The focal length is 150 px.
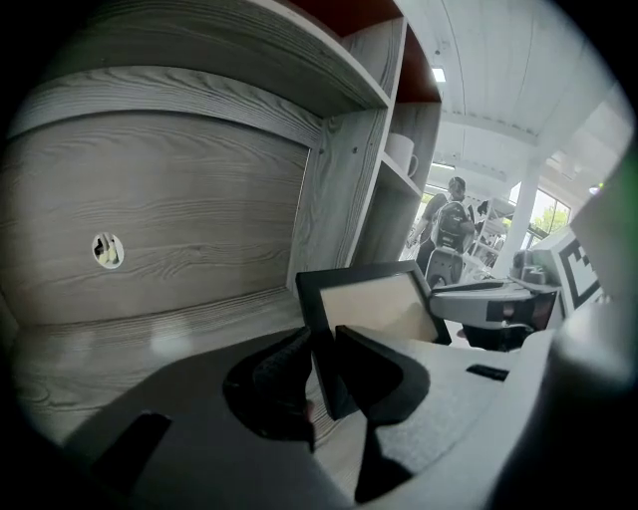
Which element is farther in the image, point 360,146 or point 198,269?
point 198,269

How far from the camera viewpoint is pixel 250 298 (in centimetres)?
26.8

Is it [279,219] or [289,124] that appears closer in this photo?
[289,124]

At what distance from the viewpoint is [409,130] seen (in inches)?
11.98

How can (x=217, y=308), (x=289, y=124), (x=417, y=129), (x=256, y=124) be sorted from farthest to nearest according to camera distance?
(x=417, y=129) > (x=217, y=308) > (x=289, y=124) > (x=256, y=124)

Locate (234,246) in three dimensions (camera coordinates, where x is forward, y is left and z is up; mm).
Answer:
(223, 138, 11)

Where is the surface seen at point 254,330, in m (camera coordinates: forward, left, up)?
(0.207, 0.102, -0.119)

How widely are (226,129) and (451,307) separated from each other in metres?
0.327

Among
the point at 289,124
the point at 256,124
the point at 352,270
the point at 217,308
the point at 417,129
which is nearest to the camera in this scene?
the point at 352,270

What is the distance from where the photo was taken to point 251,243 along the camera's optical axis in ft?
0.792

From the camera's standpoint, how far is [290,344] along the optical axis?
0.076m

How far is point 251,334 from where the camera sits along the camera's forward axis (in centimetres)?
20.0

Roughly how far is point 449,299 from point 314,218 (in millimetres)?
208

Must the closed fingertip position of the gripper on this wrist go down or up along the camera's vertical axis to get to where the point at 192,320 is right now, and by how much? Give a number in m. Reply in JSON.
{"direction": "down", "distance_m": 0.052}

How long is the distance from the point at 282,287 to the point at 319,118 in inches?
13.07

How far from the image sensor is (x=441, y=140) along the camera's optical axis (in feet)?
7.173

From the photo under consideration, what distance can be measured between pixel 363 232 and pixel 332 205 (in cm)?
27.8

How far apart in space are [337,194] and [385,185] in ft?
0.737

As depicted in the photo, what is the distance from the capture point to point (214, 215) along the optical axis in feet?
0.605

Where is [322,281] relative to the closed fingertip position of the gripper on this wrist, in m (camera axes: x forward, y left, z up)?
(0.009, 0.006, 0.031)

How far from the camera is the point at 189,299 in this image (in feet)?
0.646

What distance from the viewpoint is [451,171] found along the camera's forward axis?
293.7 cm

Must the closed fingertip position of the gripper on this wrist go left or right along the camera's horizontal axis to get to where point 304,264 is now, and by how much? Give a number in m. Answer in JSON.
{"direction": "left", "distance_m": 0.037}

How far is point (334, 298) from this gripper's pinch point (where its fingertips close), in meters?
0.019

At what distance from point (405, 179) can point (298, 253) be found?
23.4cm

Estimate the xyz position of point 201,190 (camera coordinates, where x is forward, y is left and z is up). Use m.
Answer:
(0.159, 0.156, 0.083)

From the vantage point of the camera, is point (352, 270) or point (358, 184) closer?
point (352, 270)
